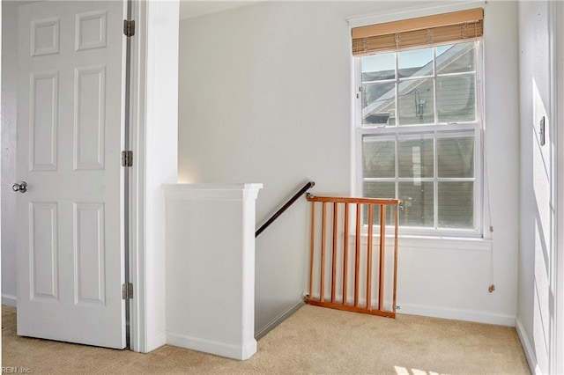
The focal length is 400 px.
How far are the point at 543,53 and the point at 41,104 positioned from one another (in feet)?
8.56

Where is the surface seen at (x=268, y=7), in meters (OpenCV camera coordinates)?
(-0.11, -1.47, 3.24)

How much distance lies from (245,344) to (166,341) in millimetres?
503

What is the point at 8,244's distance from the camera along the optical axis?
3061mm

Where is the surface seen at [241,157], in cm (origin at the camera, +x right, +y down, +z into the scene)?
(-34, -26, 334)

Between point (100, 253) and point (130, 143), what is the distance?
2.07ft

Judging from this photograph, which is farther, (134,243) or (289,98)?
(289,98)

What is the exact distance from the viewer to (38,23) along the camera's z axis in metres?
2.33

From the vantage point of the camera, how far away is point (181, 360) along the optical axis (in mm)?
2037

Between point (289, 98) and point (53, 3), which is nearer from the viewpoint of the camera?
point (53, 3)

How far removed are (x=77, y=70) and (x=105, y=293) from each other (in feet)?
4.13

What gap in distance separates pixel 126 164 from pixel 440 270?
212 cm

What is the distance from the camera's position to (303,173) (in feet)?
10.1

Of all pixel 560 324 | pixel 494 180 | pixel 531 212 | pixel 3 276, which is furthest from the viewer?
pixel 3 276

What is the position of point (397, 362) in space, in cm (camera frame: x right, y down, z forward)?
(58, 89, 202)

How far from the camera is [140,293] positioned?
2158 millimetres

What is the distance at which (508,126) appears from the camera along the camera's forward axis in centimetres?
255

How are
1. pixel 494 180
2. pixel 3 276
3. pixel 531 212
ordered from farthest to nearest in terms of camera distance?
pixel 3 276
pixel 494 180
pixel 531 212

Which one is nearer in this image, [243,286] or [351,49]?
[243,286]

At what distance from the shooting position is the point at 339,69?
2994 millimetres

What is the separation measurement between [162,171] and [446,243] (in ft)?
6.24

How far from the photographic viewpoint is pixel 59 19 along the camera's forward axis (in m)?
2.28

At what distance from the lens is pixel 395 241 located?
2727 mm
